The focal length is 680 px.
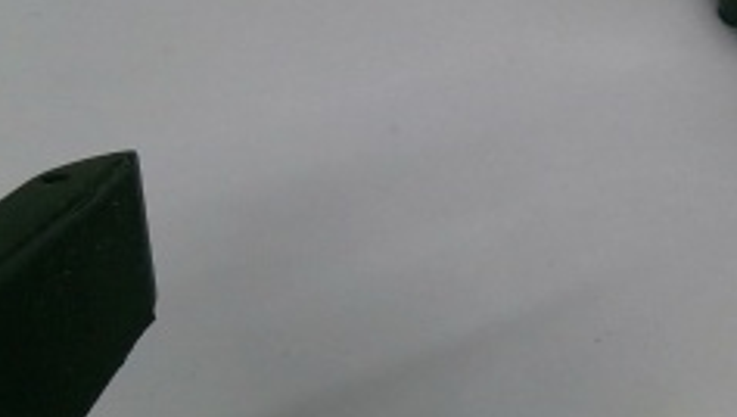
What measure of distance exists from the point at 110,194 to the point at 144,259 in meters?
0.01

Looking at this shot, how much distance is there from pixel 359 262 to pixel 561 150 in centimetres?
6.8

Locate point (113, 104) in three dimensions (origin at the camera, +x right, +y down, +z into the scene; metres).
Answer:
(-0.067, -0.028, 0.185)

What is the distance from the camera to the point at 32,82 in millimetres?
185

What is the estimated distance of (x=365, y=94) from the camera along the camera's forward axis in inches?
7.63

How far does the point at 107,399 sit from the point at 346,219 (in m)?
0.07

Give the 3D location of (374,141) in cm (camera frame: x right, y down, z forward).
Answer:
(0.2, -1.9, 18.7)

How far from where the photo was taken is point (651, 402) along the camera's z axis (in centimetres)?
16.1

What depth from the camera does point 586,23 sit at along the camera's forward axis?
21.5 cm

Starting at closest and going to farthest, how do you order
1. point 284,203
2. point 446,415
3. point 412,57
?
1. point 446,415
2. point 284,203
3. point 412,57

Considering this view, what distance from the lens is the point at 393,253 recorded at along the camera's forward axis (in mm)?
173

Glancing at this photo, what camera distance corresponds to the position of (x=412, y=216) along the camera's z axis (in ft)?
0.58

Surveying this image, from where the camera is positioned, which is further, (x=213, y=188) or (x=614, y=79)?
(x=614, y=79)

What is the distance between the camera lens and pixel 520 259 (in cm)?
17.5

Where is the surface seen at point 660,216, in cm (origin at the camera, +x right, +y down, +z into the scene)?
(8.3, 0.2, 18.4)

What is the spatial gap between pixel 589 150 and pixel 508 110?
2.6 centimetres

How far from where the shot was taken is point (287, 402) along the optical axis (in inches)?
6.08

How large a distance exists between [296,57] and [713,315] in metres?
0.14

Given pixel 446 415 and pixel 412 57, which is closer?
pixel 446 415

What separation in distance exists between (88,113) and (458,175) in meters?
0.10

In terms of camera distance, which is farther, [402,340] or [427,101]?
[427,101]

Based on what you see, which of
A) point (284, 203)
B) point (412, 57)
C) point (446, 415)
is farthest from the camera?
point (412, 57)

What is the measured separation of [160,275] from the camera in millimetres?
164
